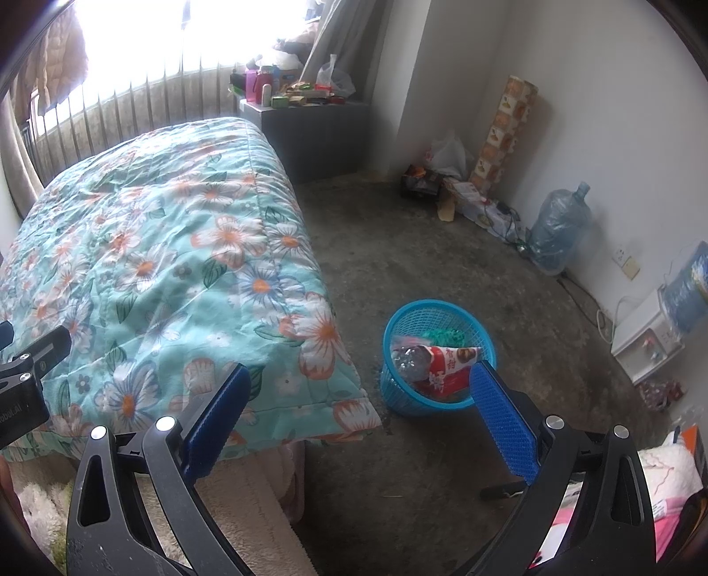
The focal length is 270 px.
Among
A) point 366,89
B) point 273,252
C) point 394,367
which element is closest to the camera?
point 273,252

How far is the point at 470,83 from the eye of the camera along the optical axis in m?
1.147

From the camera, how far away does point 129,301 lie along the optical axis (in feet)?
0.590

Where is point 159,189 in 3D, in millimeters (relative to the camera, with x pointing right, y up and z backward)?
(-281, 142, -282)

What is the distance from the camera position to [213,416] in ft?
0.241

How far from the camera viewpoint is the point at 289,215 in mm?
295

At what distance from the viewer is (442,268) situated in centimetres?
104.3

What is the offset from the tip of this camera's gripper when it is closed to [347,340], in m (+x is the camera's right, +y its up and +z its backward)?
(-0.044, -0.104, -0.647)

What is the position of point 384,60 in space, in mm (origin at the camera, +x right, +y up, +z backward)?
(120, 1235, -1068)

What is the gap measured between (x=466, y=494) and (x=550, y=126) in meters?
1.673

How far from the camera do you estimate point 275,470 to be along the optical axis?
341 millimetres

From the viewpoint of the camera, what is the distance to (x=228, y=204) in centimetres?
27.2

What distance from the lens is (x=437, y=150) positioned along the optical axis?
4.422ft

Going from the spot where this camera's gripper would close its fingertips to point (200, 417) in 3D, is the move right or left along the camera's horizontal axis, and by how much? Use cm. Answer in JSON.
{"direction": "left", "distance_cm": 5.3}

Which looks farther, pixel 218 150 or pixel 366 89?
pixel 366 89

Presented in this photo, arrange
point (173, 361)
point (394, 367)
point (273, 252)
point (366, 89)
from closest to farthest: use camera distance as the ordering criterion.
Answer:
point (173, 361) < point (273, 252) < point (394, 367) < point (366, 89)

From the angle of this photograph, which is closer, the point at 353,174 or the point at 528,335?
the point at 528,335

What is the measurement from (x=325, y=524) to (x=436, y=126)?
175.8cm

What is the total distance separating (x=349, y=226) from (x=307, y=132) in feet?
1.629

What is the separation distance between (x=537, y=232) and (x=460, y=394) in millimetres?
1051

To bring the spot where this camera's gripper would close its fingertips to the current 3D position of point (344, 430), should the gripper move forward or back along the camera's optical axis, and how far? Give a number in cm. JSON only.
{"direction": "forward", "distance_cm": 6.1}

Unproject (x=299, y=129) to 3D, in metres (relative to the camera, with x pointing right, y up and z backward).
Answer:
(-0.279, 0.722, -1.038)

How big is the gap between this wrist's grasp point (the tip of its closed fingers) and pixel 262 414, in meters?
0.099

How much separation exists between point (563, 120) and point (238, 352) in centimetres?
167.0

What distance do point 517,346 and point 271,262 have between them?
3.007 ft

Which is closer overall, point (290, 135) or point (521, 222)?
point (290, 135)

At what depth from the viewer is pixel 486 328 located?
2.903ft
